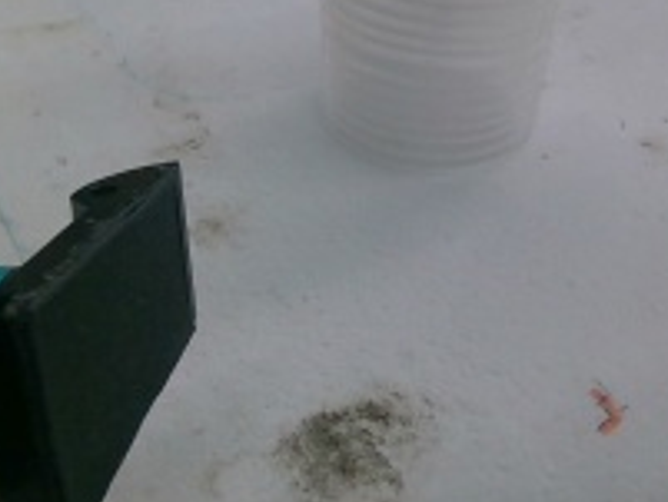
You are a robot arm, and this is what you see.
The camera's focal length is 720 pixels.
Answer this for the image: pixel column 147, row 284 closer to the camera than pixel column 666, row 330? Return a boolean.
true
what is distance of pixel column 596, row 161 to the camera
About 0.220 metres from the camera.
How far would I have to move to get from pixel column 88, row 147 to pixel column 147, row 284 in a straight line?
Around 0.142 metres, point to point.
